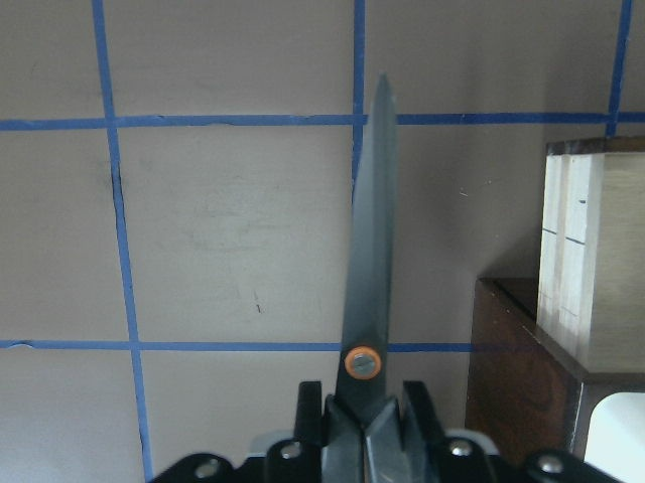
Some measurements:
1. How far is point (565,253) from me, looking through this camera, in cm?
32.8
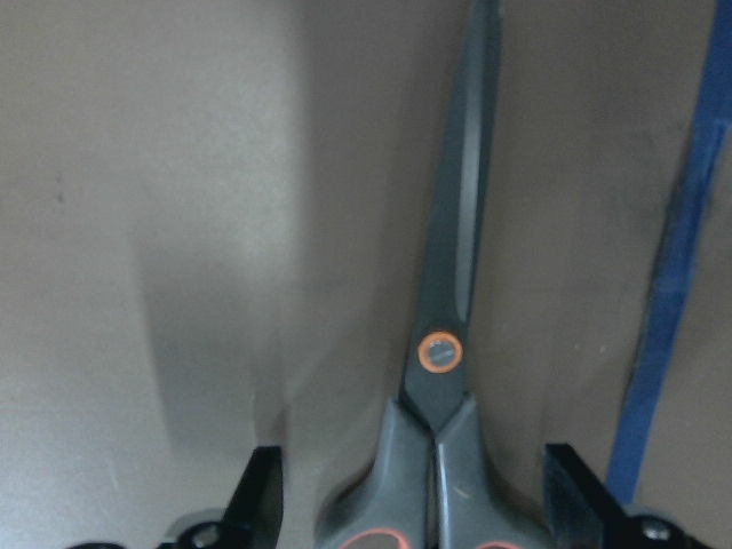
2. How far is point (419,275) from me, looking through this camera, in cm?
13.1
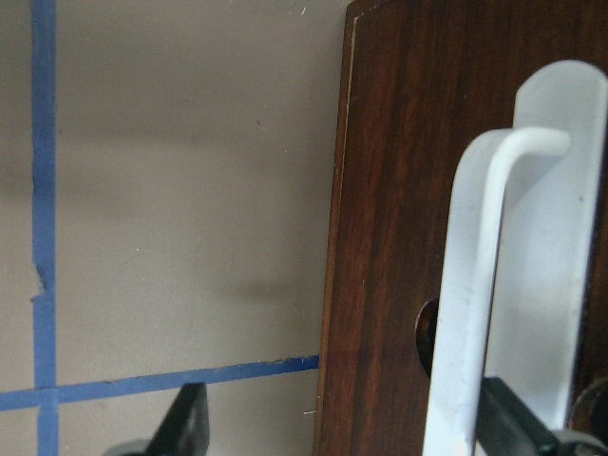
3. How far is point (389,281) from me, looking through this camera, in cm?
22.5
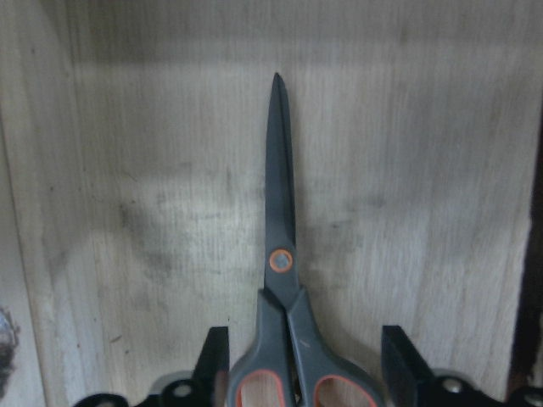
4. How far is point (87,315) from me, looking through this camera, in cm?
18.0
